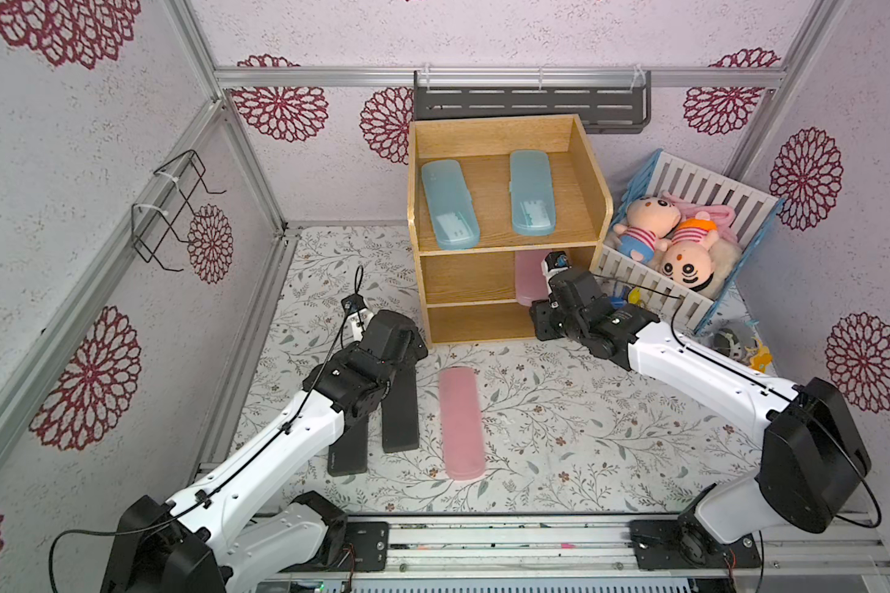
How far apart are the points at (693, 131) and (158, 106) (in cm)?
111.8
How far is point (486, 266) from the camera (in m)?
0.92
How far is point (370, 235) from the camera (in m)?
1.22
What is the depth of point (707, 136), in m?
1.10
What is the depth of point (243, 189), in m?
1.14
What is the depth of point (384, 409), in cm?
88.5
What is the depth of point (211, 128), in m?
0.92
